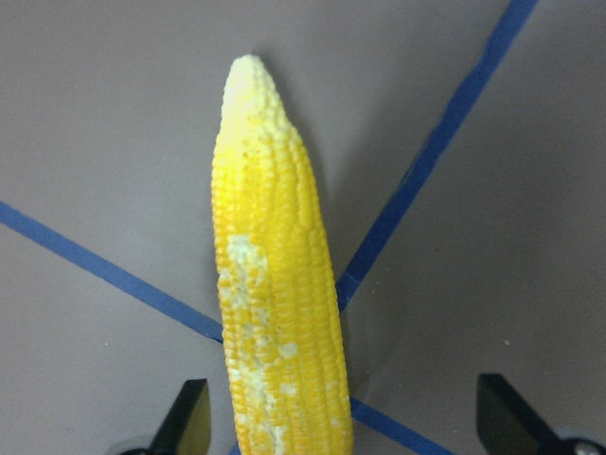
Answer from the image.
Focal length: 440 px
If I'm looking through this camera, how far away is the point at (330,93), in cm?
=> 19.8 centimetres
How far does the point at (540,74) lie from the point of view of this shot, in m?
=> 0.194 metres
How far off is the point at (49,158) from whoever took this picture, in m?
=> 0.209 metres
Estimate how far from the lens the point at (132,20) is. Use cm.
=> 19.5 centimetres
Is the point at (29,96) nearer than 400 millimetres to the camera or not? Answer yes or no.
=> yes
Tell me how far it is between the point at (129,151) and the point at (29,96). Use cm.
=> 5.2 centimetres
